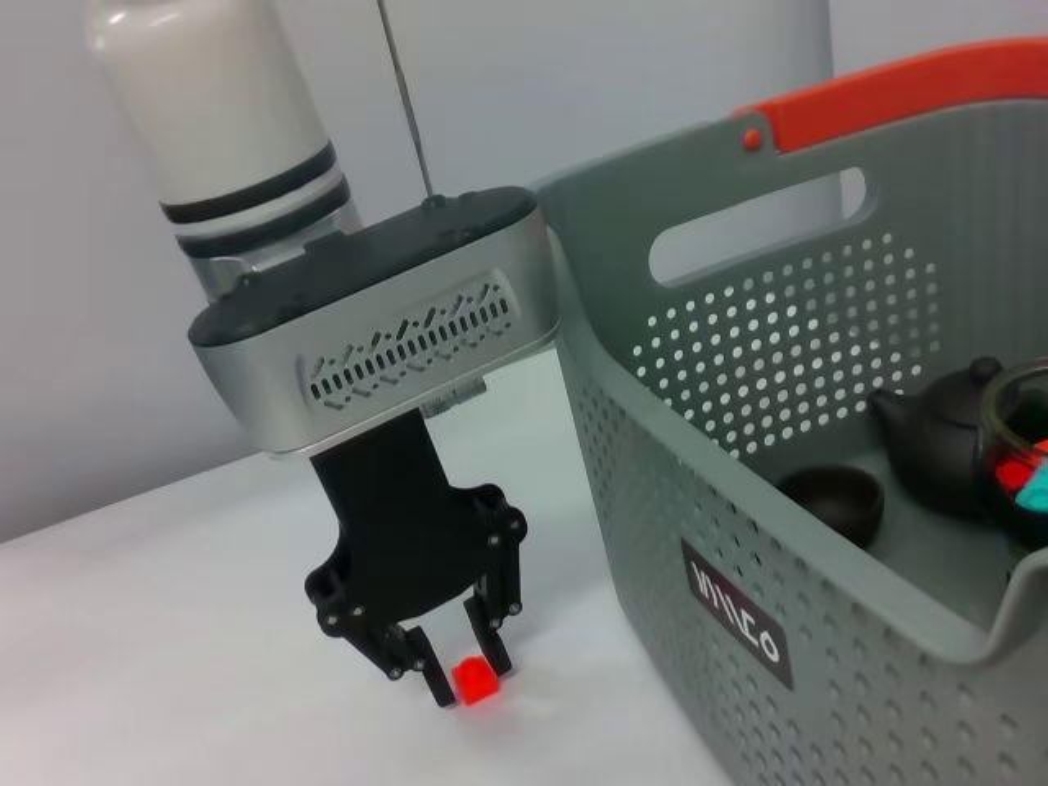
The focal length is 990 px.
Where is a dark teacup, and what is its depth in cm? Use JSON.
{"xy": [834, 498], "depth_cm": 46.4}
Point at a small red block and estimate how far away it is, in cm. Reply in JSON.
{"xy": [475, 680], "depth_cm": 41.8}
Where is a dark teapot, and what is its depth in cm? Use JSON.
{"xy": [934, 451], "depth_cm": 44.5}
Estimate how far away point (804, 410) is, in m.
0.485
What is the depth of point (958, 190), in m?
0.460
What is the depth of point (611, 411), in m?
0.328
